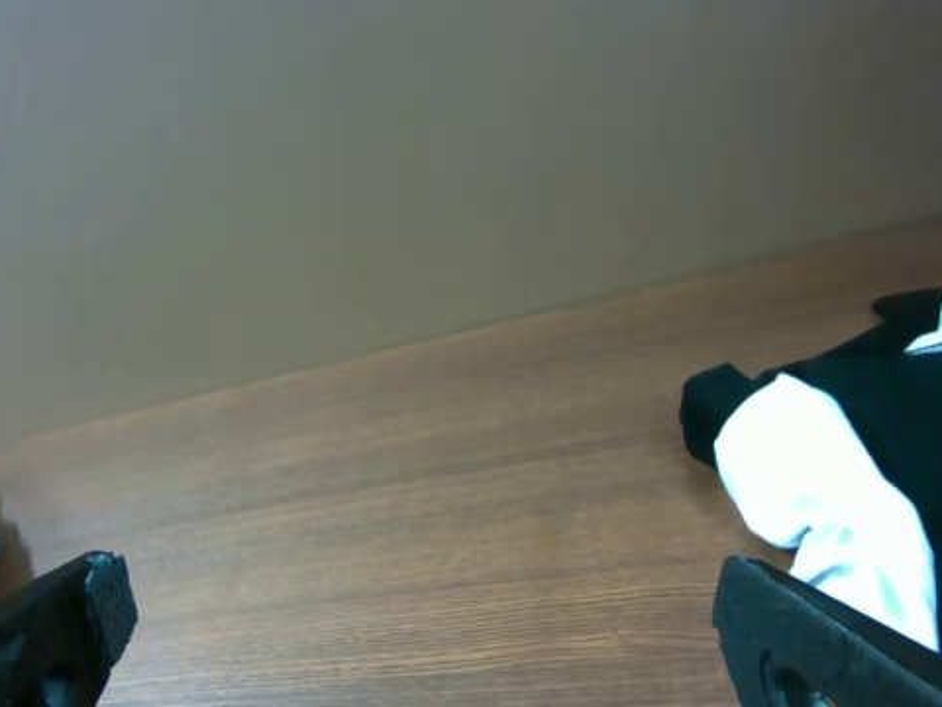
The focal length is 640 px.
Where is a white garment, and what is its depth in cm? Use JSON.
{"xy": [819, 503], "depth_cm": 28.3}
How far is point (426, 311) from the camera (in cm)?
63.3
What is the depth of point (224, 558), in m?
0.432
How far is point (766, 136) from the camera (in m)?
0.519
